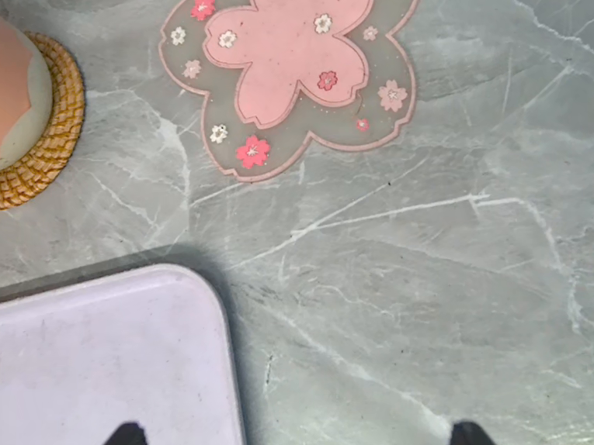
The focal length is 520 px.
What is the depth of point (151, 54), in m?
0.318
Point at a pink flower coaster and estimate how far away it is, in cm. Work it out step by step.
Position in the image: (280, 41)
Edges: (168, 72), (417, 1)
Apparent size = sqrt((417 - 168)**2 + (72 - 1)**2) = 259 px
Real size ~ 14.8 cm
Distance = focal length * real size / apparent size = 520 * 14.8 / 259 = 29.7 cm
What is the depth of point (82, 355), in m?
0.283
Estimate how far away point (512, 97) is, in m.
0.263
